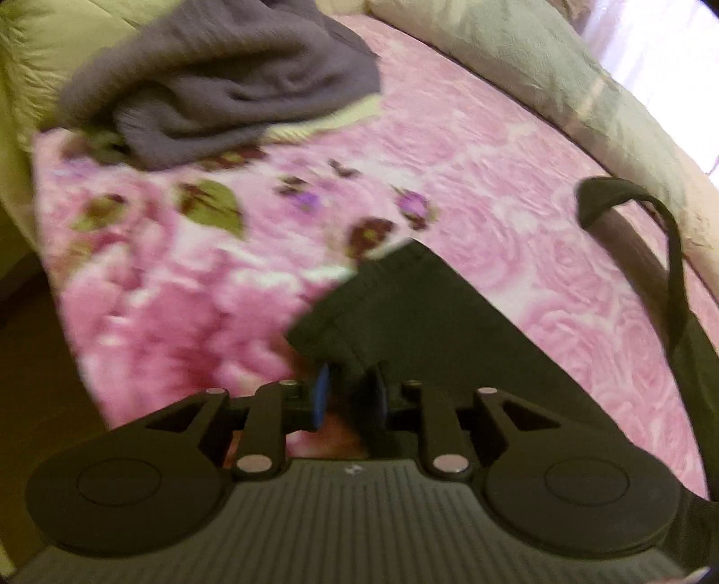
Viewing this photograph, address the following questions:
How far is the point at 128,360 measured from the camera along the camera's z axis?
0.554ft

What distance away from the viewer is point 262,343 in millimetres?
195

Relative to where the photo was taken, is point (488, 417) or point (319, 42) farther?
point (319, 42)

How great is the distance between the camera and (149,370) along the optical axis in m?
0.169

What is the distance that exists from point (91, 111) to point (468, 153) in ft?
1.340

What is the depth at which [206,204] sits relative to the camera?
24.2 cm

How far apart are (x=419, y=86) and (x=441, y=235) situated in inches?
12.57

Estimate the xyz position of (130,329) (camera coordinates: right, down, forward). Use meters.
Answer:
(-0.142, 0.028, 0.179)

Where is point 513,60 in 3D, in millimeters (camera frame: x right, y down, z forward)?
(312, -437, 489)

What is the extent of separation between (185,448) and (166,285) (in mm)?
169

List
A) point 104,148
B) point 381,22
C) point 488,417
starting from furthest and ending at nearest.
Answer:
point 381,22, point 104,148, point 488,417

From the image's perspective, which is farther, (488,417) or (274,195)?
(274,195)

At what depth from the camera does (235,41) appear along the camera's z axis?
8.32 inches

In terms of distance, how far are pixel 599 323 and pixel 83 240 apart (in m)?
0.470

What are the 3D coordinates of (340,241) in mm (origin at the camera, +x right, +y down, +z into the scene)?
(-9, -33, 250)

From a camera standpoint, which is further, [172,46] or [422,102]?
[422,102]

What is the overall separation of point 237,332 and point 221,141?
0.179 metres

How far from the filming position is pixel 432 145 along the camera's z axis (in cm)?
35.6

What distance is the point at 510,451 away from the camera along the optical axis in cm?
6.0

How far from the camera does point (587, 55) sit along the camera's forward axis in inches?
20.43

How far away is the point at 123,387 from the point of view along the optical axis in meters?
0.161

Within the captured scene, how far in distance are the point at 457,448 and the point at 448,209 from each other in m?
0.264

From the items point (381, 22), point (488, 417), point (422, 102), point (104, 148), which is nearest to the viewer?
point (488, 417)
